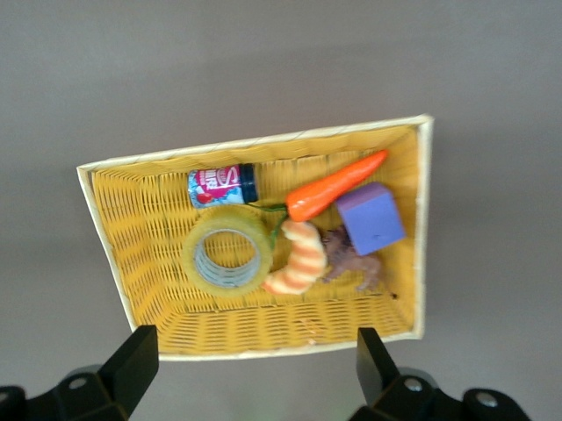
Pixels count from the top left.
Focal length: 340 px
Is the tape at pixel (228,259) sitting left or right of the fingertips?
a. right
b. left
b

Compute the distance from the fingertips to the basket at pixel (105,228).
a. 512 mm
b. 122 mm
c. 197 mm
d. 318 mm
d

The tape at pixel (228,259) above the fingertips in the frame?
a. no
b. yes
b

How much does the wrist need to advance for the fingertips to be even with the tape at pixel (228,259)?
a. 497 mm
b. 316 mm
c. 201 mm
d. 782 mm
b

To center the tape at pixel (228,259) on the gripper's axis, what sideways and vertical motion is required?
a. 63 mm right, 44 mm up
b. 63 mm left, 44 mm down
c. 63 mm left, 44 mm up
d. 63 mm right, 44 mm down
b

